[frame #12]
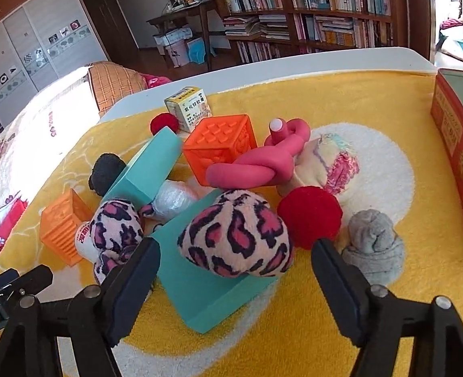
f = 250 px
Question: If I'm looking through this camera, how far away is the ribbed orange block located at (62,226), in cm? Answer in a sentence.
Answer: The camera is 21.2 cm from the ribbed orange block located at (62,226).

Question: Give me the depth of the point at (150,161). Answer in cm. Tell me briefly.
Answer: Close to 22.1 cm.

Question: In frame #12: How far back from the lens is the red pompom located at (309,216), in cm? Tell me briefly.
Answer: Maybe 15.3 cm.

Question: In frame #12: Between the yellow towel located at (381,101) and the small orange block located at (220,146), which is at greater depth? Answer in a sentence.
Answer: I think the yellow towel.

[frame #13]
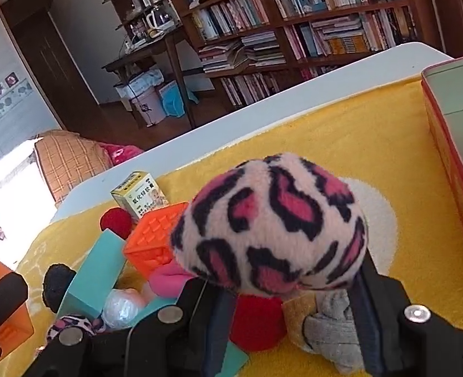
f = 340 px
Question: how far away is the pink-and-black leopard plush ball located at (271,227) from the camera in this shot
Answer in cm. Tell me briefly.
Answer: Depth: 7.7 cm.

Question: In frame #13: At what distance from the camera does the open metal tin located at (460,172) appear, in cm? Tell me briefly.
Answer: 16.1 cm from the camera.

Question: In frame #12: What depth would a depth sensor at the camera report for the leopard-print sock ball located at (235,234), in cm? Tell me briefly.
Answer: Close to 12.6 cm.

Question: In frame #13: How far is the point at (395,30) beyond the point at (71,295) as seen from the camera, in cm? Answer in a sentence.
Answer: The point at (395,30) sits 102.6 cm further back.

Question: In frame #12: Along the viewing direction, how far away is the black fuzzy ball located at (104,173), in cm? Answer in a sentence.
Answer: It's roughly 26.8 cm from the lens.

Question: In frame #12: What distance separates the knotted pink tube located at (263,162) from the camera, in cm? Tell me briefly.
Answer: Around 17.6 cm.

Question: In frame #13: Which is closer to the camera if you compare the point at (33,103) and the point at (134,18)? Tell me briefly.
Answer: Going with the point at (134,18).

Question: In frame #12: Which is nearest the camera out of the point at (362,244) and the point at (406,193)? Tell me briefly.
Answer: the point at (362,244)

